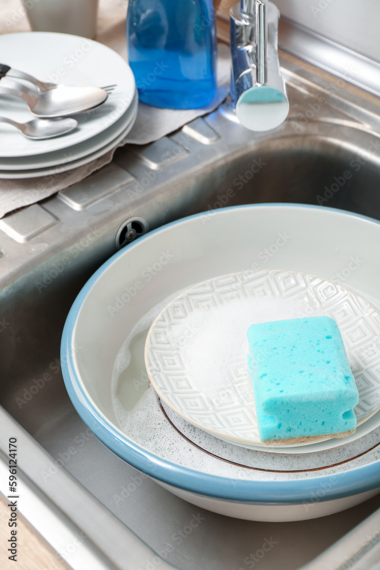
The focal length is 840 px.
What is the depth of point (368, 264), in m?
0.753
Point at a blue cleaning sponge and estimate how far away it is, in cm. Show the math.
Position in the image: (301, 379)
Opposite edges: (283, 321), (318, 435)
Size in pixels = √((318 − 283)² + (435 − 321)²) = 119 px
Real size ≈ 8.5 cm
Depth = focal length × real size / size in pixels = 840 × 8.5 / 119 = 60.0 cm
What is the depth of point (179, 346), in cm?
68.4
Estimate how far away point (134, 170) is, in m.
0.802
